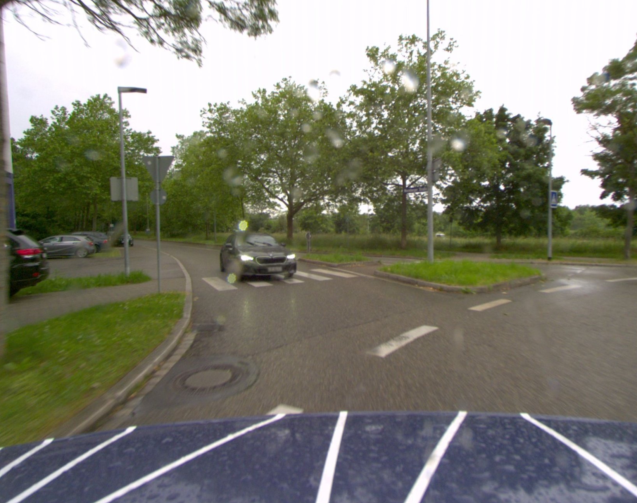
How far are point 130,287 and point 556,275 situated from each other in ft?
44.8

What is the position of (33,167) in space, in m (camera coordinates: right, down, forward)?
(-22.25, -6.63, 29.32)

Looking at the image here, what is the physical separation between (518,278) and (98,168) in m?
36.5

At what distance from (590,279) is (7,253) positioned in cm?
1521

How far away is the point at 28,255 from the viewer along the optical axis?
8.53 m

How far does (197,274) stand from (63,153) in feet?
87.3

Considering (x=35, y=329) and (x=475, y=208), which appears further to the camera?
(x=475, y=208)

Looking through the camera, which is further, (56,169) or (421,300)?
(56,169)

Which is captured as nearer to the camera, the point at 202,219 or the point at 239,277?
the point at 239,277

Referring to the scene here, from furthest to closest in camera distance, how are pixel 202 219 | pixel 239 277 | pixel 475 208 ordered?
1. pixel 202 219
2. pixel 475 208
3. pixel 239 277

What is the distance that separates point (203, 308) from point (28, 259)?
433 centimetres

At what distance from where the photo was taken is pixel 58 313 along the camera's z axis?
25.3 ft

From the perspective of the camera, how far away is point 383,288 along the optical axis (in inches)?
372

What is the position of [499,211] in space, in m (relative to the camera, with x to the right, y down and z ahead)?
(12.25, -2.74, 22.76)

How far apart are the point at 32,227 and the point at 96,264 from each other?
104 feet

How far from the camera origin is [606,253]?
19158 millimetres

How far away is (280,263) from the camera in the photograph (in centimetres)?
1108

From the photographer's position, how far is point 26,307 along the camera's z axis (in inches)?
340

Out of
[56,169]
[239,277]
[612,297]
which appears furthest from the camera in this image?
[56,169]

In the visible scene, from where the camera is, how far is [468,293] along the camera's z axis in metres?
7.89

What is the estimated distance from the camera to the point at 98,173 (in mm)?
33708

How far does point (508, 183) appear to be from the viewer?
20989 millimetres

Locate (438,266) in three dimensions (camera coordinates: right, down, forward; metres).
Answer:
(3.51, 0.44, 10.01)
